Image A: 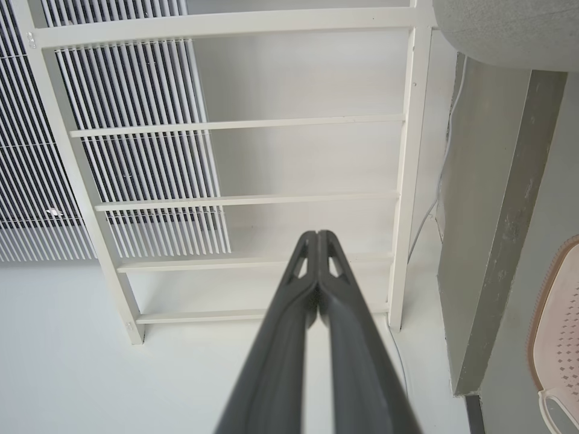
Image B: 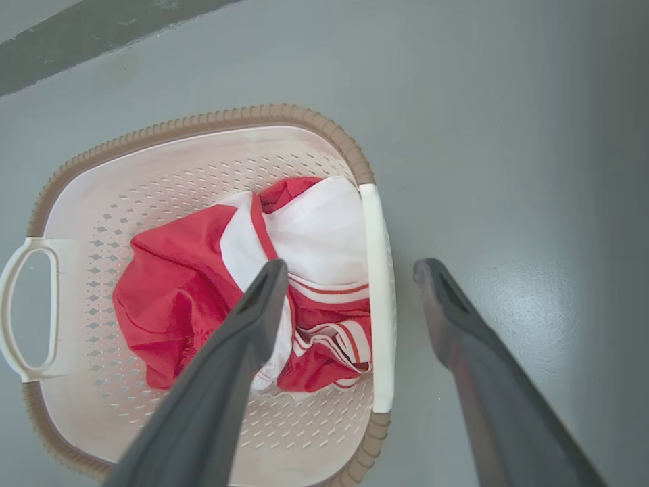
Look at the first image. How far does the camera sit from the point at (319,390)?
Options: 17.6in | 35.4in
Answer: 35.4in
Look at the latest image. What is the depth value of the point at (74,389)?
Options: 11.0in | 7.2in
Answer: 11.0in
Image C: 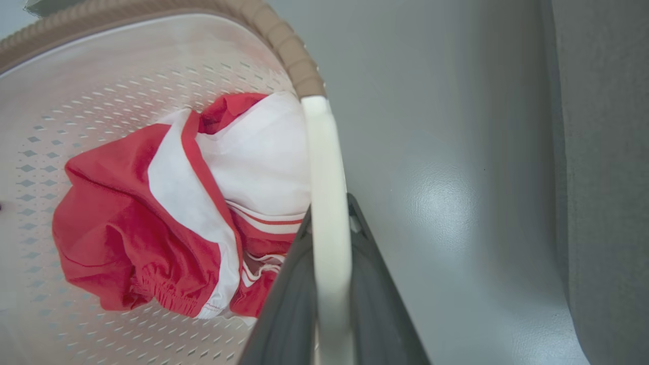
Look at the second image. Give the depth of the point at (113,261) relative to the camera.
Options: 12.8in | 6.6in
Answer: 12.8in
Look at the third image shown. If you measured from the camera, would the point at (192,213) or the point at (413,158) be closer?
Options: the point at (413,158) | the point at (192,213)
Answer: the point at (192,213)
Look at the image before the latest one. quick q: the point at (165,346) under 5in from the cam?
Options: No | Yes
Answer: No
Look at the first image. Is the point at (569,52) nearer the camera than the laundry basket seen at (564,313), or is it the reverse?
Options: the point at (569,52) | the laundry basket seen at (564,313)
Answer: the point at (569,52)
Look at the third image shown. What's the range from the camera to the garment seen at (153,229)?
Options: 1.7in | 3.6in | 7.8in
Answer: 7.8in
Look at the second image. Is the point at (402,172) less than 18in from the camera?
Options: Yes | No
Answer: Yes
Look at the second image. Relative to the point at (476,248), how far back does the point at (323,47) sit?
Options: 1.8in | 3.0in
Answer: 3.0in
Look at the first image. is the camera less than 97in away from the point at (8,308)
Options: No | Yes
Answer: Yes
